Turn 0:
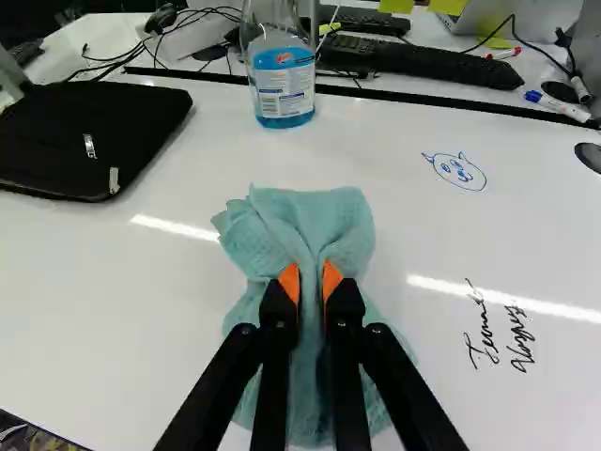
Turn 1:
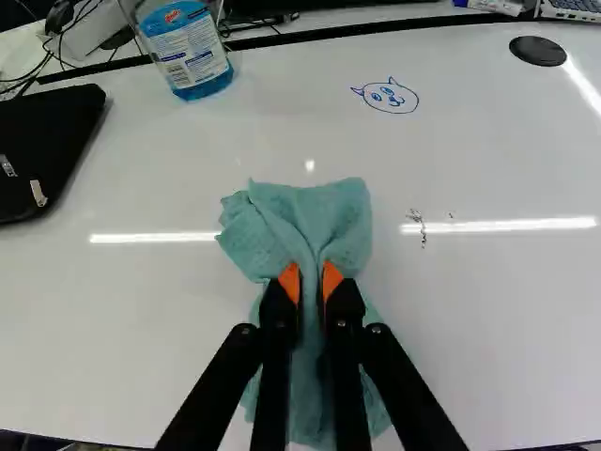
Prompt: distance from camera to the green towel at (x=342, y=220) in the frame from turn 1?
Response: 18.5cm

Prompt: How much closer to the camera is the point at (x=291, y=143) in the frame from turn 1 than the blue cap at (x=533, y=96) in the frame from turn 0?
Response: 12.2cm

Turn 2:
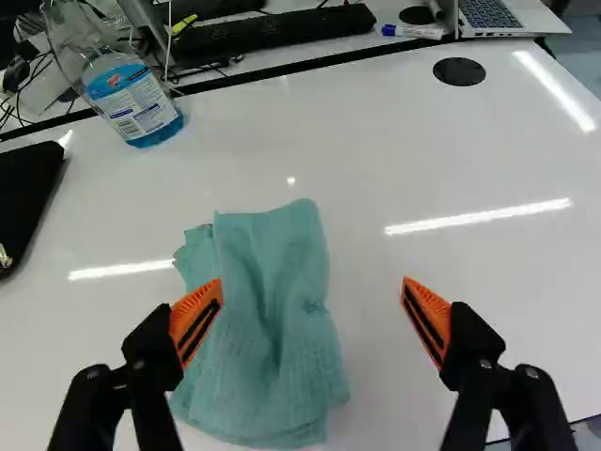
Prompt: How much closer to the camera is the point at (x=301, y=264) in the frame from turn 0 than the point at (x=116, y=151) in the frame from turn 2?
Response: 24.0cm

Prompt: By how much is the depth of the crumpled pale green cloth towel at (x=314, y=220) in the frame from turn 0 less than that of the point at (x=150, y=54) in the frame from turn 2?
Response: 27.0cm

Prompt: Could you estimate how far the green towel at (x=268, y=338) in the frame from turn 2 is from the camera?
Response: 21.8cm

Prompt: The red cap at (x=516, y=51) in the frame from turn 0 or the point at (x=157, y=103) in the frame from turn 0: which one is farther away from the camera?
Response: The red cap at (x=516, y=51) in the frame from turn 0

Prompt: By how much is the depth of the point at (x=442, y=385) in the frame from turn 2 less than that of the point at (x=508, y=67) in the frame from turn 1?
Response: 13.3cm

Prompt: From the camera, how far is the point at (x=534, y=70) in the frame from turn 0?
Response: 52.4cm

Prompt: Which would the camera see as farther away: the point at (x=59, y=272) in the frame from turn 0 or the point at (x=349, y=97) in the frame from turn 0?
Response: The point at (x=349, y=97) in the frame from turn 0

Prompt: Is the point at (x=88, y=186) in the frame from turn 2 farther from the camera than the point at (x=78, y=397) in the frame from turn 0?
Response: Yes

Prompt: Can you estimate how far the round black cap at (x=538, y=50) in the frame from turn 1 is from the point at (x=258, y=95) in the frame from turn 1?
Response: 47.3cm

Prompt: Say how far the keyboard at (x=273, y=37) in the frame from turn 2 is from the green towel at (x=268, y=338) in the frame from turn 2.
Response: 58.6cm

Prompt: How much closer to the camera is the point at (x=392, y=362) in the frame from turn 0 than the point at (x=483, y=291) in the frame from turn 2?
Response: 13.7cm

